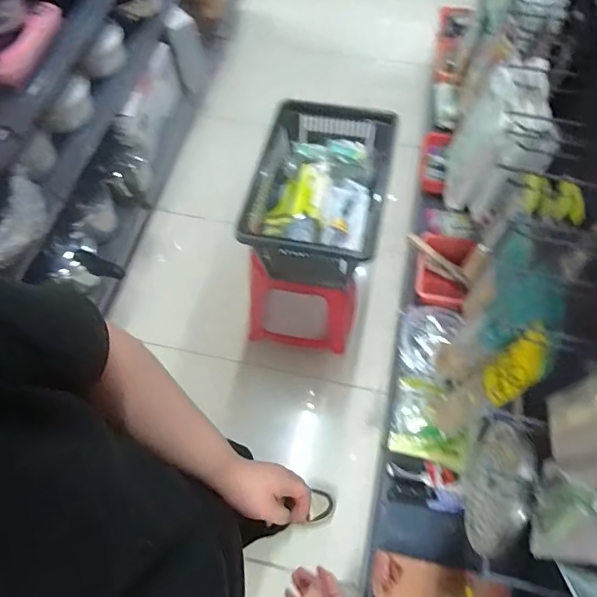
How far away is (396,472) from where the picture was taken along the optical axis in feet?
4.103

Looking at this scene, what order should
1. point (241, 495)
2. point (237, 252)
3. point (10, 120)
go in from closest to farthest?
point (241, 495) → point (10, 120) → point (237, 252)

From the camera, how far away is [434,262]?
1.514 meters

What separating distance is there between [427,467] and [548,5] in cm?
123.4

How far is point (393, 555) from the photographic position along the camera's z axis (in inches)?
45.46

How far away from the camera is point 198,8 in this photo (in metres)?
2.167

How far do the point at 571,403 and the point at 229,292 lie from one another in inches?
57.61

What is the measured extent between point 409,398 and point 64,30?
4.668ft

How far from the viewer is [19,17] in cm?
106.9

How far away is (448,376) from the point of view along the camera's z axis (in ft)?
3.651

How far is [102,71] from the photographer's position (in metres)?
1.435

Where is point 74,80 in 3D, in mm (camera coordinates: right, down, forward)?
(-638, -618, 1275)

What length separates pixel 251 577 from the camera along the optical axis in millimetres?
1209

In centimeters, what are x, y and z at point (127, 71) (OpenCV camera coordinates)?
(-59.3, -78.6, 156.1)

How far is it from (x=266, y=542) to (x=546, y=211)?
3.573ft

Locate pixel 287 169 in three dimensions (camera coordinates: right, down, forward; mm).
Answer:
(-31, -362, 1273)

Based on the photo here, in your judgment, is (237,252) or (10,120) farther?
(237,252)

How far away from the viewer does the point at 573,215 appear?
836 millimetres

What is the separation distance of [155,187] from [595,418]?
5.010 feet

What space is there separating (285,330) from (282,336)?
0.029m

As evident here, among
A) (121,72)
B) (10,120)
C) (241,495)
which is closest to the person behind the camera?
(241,495)

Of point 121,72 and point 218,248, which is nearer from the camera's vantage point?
point 121,72
